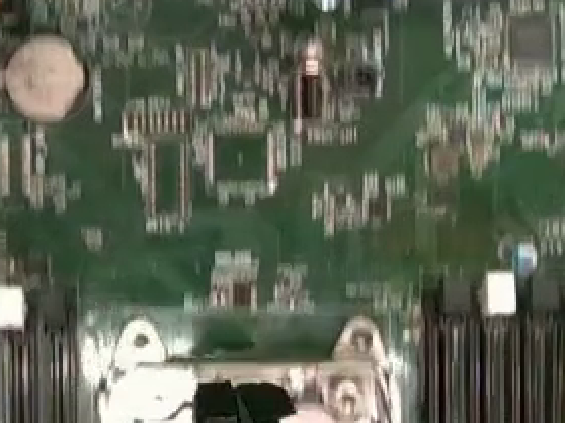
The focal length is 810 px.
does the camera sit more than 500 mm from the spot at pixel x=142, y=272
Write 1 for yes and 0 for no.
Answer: 0
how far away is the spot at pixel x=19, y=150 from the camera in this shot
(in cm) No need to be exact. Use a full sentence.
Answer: In camera coordinates, the spot at pixel x=19, y=150 has a depth of 20 cm.
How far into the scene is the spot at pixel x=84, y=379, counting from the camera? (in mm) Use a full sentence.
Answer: From the lens, the spot at pixel x=84, y=379 is about 206 mm away.
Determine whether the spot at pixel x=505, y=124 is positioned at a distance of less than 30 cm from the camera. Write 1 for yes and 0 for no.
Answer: 1
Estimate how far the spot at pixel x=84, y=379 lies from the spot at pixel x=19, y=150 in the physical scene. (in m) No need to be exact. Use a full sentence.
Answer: Between the spot at pixel x=19, y=150 and the spot at pixel x=84, y=379, the distance is 0.06 m.
